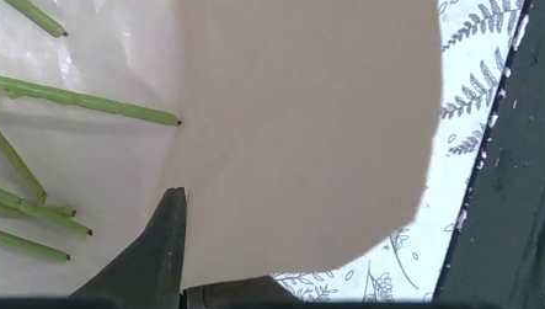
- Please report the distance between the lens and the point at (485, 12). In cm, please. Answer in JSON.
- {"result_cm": 25.5}
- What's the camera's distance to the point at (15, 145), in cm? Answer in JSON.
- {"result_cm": 20.2}
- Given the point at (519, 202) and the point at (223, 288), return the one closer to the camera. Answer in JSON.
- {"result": "point at (223, 288)"}
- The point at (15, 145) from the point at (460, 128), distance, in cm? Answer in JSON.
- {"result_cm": 20.0}
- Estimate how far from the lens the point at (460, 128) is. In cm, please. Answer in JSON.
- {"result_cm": 26.1}
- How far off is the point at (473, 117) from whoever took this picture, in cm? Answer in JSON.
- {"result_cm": 26.2}
